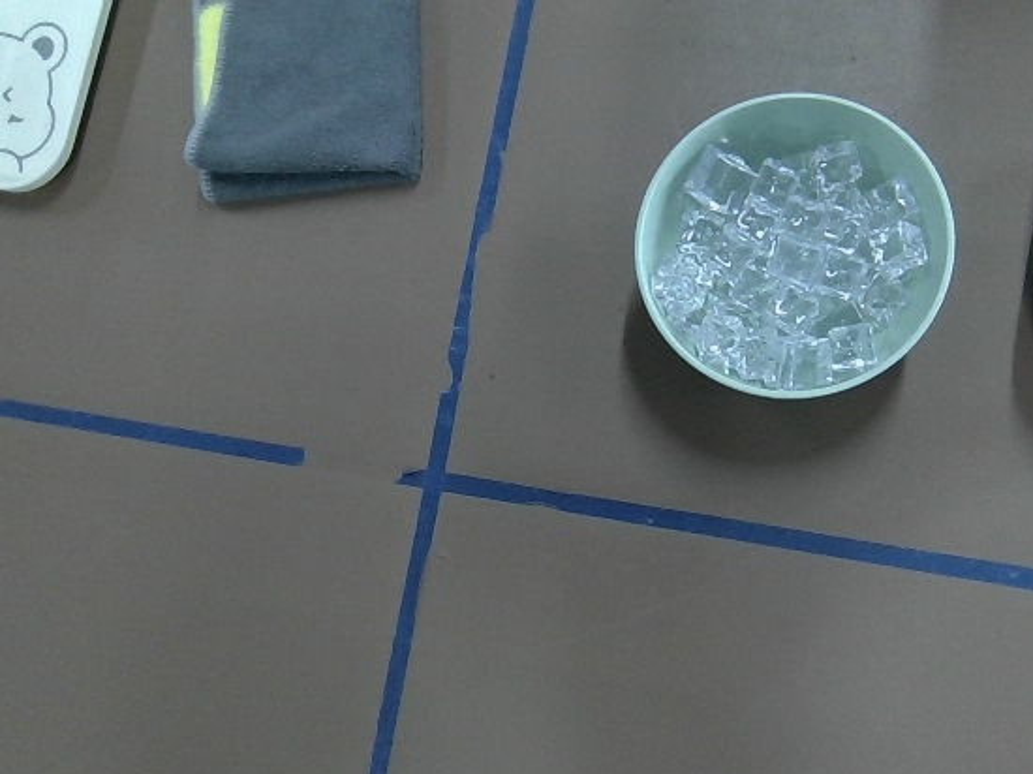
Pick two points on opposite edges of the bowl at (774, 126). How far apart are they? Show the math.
Actual span ≈ 13.6 cm
Edge pixels: (635, 247), (955, 247)
Span in the image = 955 - 635 = 320 px
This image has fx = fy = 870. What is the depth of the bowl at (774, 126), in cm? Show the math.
Distance from the camera = focal length * actual span / span in the image = 870 * 13.6 / 320 = 37.0 cm
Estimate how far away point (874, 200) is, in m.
0.391
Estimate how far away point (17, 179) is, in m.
0.491
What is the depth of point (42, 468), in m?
0.476
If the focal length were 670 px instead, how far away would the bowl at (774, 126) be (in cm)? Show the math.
Distance from the camera = focal length * actual span / span in the image = 670 * 13.6 / 320 = 28.5 cm
